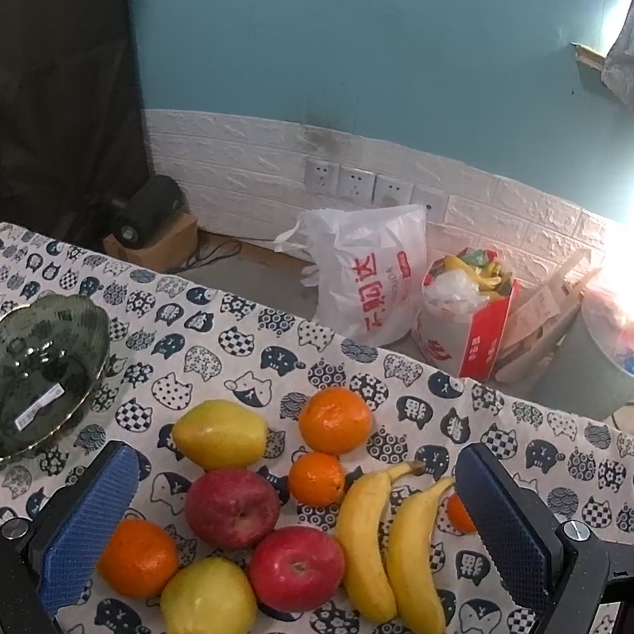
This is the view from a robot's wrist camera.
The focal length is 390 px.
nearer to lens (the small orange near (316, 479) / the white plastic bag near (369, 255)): the small orange
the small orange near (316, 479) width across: 5 centimeters
